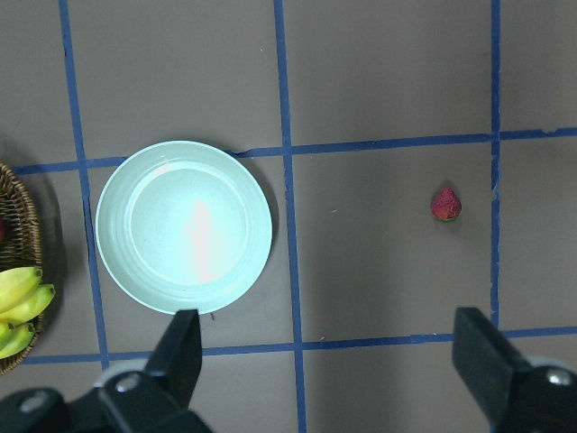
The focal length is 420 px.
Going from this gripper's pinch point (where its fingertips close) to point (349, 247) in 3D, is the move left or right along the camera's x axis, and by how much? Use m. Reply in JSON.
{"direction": "right", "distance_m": 0.051}

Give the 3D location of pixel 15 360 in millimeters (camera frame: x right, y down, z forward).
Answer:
(-319, 165, 478)

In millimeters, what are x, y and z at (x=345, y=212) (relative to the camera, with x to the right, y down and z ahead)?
(58, -3, 491)

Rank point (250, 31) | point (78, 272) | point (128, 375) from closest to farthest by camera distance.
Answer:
point (128, 375) → point (250, 31) → point (78, 272)

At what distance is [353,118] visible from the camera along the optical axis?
0.48 metres

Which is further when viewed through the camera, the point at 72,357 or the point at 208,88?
the point at 72,357

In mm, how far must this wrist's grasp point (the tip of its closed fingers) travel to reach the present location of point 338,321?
363

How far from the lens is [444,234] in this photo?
0.49m

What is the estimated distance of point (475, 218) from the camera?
49.2cm

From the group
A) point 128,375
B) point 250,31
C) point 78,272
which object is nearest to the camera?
point 128,375

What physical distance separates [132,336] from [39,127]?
26.6 centimetres

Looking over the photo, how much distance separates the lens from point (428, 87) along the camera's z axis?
47.3 centimetres

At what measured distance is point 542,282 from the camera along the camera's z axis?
50.2cm

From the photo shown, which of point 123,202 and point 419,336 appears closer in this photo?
point 123,202

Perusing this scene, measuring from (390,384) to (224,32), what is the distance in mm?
458

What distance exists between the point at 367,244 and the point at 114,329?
1.055ft

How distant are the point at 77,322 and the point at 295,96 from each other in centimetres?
37.5

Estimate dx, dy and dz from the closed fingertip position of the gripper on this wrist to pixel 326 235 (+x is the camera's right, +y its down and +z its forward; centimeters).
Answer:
(2.5, -1.4, 33.6)

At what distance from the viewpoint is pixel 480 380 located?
0.12 metres

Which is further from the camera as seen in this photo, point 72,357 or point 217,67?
point 72,357

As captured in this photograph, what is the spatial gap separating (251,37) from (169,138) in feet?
0.48

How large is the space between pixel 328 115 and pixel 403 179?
113 mm

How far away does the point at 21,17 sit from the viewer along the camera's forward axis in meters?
0.47

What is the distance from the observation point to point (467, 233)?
19.46 inches

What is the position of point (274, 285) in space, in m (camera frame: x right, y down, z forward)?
(-0.026, 0.084, 0.503)

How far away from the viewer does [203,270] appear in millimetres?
495

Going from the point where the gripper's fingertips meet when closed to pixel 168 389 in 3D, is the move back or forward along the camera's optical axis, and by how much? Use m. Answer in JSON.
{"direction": "back", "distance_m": 0.049}
